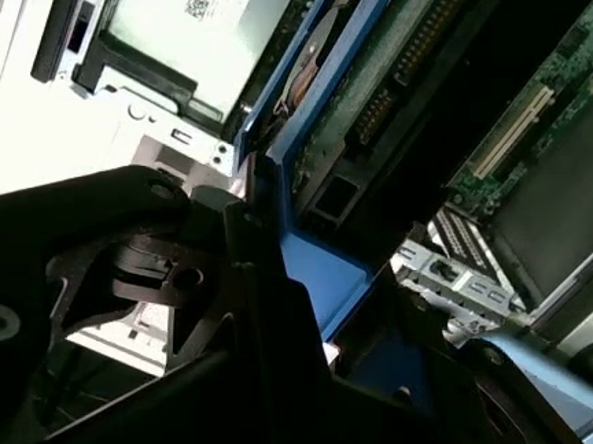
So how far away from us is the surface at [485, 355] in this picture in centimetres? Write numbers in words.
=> Twelve centimetres.
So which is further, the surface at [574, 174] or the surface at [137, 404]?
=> The surface at [574, 174].
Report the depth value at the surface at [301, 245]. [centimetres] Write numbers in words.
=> Thirteen centimetres.
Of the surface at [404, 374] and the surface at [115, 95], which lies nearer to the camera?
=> The surface at [404, 374].
